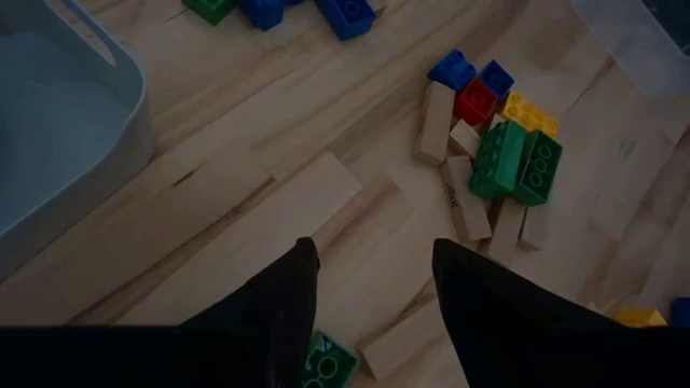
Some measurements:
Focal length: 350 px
(1) Which side edge of the image is the green brick at (x=492, y=181) close to, right or left? Format: JSON
Solution: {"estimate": "right"}
(2) If the photo were rotated 90 degrees clockwise, which would be further left: the green brick at (x=492, y=181) or the tan wooden block at (x=437, y=111)? Format: JSON
Solution: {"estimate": "the green brick"}
